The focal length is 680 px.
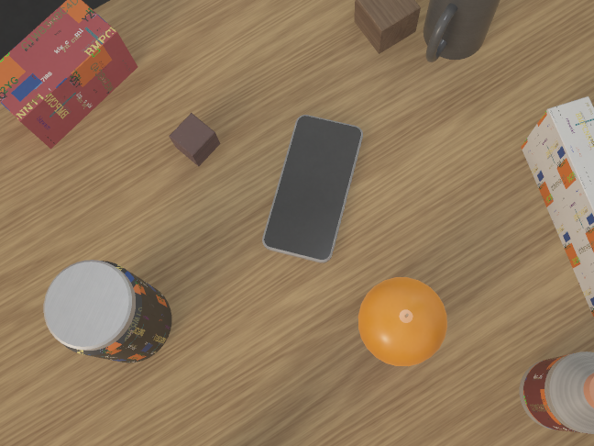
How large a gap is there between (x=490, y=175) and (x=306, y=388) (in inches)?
11.09

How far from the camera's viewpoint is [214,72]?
0.741 meters

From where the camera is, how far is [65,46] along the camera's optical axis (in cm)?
67.4

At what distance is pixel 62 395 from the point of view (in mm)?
661

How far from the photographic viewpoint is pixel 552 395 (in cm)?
54.3

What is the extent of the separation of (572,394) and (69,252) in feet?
1.601

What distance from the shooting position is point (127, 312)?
545mm

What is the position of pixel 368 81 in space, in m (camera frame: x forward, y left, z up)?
(0.727, -0.076, 0.151)

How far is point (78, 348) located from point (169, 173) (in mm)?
232

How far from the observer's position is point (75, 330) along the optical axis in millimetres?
543

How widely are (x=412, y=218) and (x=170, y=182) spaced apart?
252 millimetres

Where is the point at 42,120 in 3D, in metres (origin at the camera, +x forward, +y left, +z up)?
(0.683, 0.254, 0.102)

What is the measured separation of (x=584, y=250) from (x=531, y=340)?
9.9 centimetres

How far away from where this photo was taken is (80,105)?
0.713 metres

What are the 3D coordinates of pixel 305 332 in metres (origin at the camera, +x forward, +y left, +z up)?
(0.663, -0.008, -0.106)

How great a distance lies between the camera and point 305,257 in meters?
0.674

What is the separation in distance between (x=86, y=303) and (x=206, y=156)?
22.3cm

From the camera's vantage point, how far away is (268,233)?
0.682m
